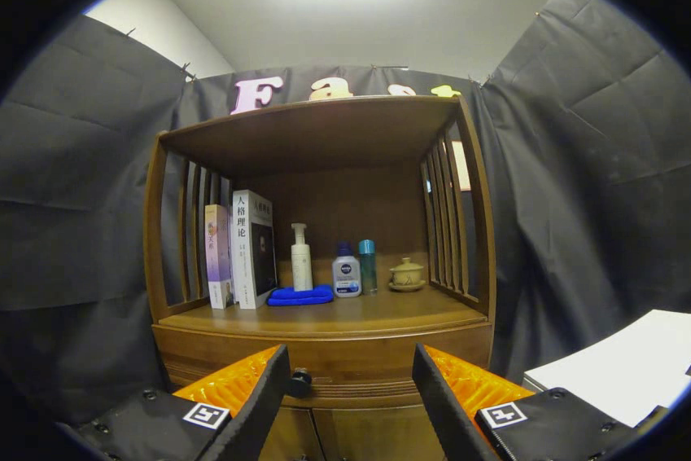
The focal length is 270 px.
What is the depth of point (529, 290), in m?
0.978
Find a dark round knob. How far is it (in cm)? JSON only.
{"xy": [302, 378], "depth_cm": 31.3}
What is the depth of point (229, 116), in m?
0.374
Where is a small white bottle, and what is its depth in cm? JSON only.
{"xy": [302, 250], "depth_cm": 60.5}
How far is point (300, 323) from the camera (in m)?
0.398
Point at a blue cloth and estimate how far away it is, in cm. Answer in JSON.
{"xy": [283, 296], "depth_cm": 53.4}
